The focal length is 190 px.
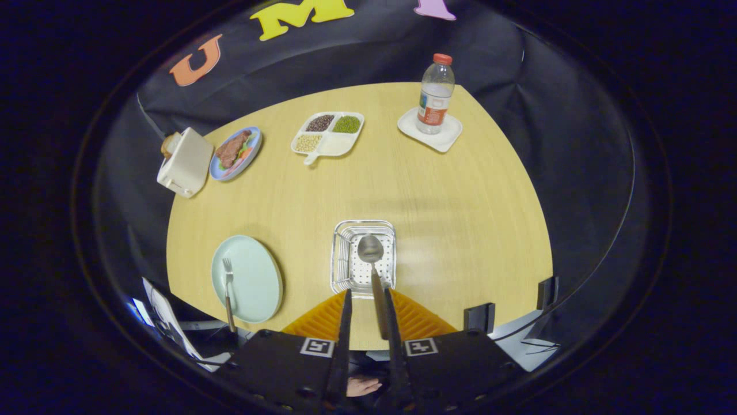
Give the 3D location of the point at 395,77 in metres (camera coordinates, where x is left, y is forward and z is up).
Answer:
(-0.090, 0.571, 0.637)

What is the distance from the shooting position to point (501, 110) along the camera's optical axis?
645 millimetres

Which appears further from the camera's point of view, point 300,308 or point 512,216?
point 512,216

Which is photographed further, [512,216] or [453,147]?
[453,147]

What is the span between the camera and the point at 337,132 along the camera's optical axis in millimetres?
397

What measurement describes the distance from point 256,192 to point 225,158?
0.678ft

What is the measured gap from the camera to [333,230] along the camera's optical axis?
0.329 m

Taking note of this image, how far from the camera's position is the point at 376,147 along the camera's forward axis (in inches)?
15.25

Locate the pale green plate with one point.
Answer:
(253,276)

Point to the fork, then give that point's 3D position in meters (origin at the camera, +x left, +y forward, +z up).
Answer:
(228, 288), at (0.329, 0.284, -0.202)

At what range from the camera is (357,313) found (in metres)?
0.265

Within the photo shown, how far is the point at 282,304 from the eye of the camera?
0.277m

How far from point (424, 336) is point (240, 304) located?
0.407 metres

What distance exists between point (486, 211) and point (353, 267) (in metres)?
0.275

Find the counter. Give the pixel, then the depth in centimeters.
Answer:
(437, 196), 33.6 centimeters

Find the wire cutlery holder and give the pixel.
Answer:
(361, 274)

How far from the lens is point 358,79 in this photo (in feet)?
1.877

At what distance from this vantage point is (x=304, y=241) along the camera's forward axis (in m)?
0.326

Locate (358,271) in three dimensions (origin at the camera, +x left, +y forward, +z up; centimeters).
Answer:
(2.4, 28.5, -11.3)

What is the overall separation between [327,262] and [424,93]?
402 mm

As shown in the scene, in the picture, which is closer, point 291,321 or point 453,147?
point 291,321
